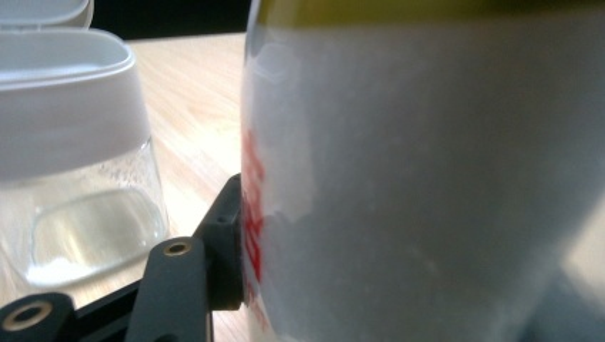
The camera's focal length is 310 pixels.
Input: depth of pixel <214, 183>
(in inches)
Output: About 9.3 inches.
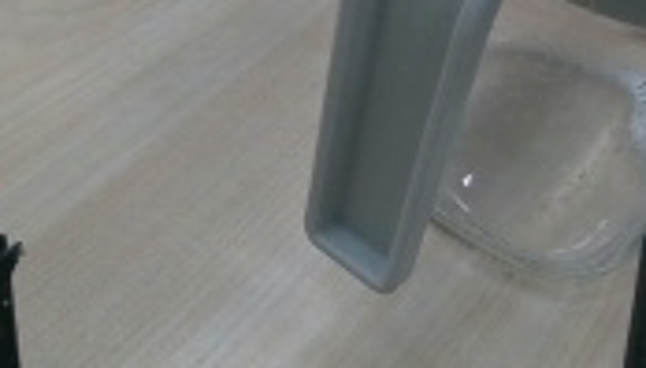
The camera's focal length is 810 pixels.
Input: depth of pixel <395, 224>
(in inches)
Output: About 5.6 inches.
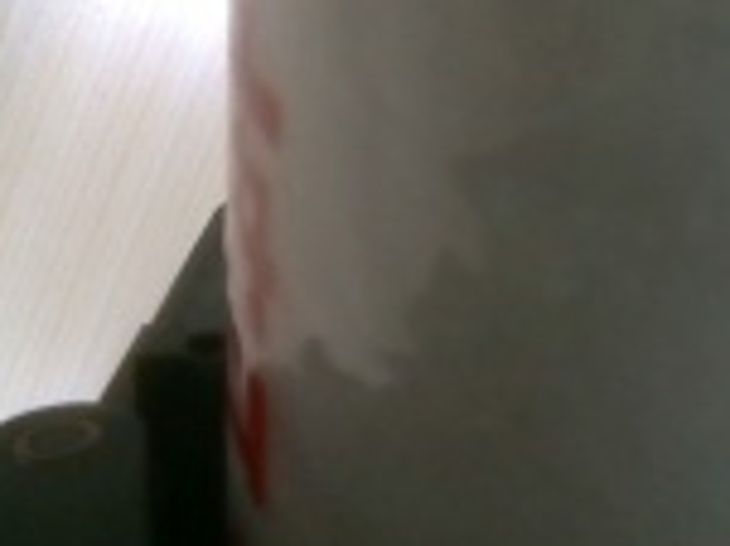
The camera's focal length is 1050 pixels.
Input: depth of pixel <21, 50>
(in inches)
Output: About 11.5 inches.
